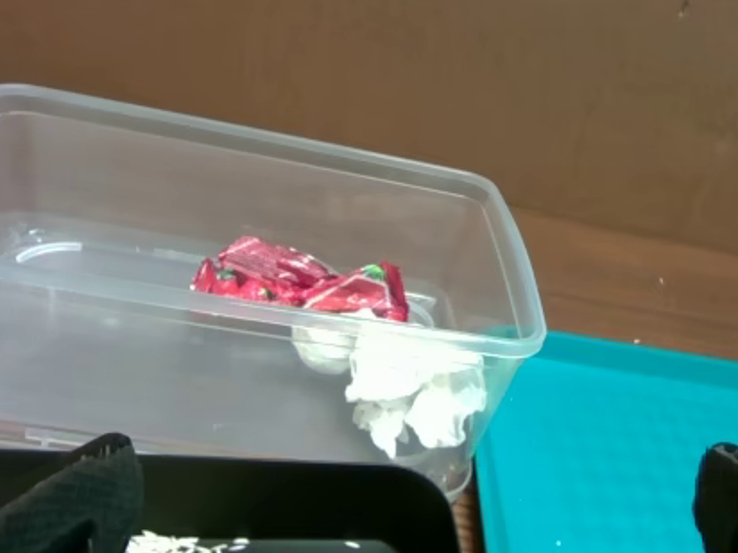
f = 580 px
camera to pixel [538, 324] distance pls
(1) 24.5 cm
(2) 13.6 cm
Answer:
1
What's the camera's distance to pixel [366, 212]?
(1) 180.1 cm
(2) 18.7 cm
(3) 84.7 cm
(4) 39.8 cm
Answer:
4
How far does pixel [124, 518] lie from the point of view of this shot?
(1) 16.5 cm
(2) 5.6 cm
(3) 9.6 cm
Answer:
3
